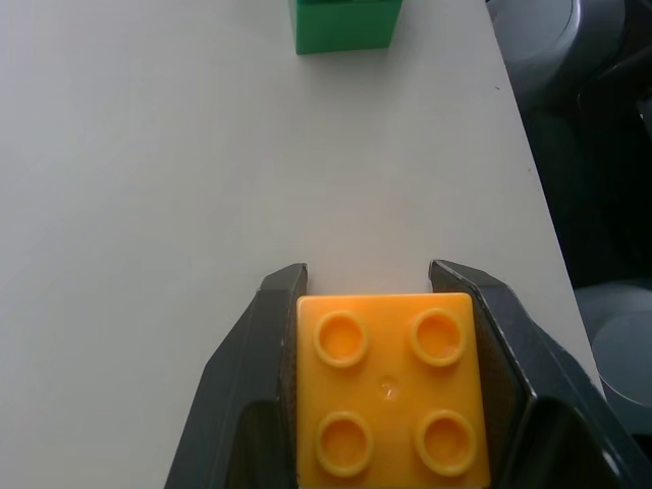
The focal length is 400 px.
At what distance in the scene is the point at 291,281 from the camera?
0.297ft

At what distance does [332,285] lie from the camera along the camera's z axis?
0.354 ft

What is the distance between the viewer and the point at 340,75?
127 mm

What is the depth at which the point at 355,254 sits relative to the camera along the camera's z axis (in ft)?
0.36

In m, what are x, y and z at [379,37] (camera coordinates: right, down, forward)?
(0.017, -0.065, 0.124)

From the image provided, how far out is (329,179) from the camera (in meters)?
0.12

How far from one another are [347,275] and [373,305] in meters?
0.03

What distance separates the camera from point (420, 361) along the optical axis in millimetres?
71

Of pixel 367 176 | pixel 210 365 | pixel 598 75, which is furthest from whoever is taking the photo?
pixel 598 75

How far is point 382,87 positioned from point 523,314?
8.5cm

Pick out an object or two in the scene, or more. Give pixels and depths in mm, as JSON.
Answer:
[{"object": "orange-yellow cube", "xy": [388, 392], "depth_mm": 70}]

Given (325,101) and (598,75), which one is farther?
(598,75)

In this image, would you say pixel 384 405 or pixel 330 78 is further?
pixel 330 78

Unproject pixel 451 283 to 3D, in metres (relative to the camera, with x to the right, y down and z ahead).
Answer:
(0.029, 0.009, 0.092)

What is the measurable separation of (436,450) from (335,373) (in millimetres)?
21

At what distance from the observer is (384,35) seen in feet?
0.41

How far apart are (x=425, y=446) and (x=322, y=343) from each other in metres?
0.02

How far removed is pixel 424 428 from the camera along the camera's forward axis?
0.216 feet
